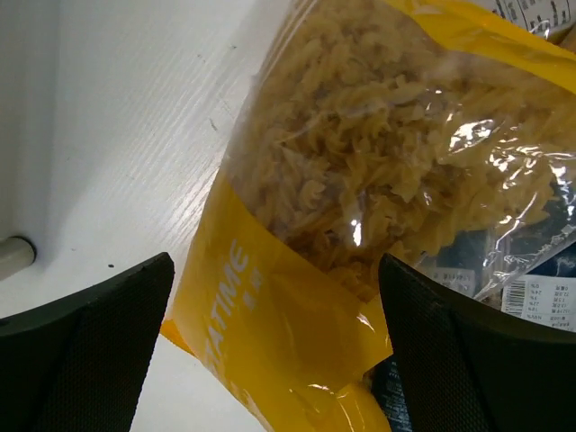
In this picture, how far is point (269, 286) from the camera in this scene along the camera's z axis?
0.155m

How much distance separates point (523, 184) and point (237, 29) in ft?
0.593

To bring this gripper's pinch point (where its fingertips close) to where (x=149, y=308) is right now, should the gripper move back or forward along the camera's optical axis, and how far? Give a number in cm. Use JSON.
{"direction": "back", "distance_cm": 2.6}

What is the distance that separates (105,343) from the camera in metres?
0.094

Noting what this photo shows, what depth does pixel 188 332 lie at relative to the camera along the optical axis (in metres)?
0.227

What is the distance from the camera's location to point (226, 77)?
22.6 centimetres

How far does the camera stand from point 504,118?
0.135 m

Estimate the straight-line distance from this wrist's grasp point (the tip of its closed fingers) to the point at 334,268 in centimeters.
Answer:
3.0

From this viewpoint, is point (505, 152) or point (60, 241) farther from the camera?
point (60, 241)

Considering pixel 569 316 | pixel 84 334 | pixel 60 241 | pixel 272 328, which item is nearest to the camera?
pixel 84 334

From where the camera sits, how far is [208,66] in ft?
0.734

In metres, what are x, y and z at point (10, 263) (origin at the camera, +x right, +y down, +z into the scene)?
(-0.193, 0.030, 0.243)

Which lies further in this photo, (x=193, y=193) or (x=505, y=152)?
(x=193, y=193)

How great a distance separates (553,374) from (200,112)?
0.225m

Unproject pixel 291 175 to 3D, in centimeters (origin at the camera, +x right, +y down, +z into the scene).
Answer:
(0.1, -2.1, 16.6)

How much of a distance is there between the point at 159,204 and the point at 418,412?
0.681ft

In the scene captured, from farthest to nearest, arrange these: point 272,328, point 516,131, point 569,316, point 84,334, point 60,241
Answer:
point 60,241, point 569,316, point 272,328, point 516,131, point 84,334

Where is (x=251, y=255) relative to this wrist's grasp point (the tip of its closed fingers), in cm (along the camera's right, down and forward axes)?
(-1.0, 0.0, 1.1)

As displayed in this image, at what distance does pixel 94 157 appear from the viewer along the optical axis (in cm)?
24.2

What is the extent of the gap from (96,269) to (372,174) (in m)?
0.220

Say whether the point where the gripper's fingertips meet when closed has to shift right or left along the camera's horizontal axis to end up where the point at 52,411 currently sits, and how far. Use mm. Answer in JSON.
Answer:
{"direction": "left", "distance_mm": 44}

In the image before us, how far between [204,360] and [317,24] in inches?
7.60

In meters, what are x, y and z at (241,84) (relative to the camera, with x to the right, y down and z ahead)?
(-0.030, -0.087, 0.227)

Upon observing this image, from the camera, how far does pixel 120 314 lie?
102 mm

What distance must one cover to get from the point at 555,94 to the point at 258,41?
0.531 ft

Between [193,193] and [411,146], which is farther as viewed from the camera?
[193,193]

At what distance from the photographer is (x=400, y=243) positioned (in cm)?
15.7
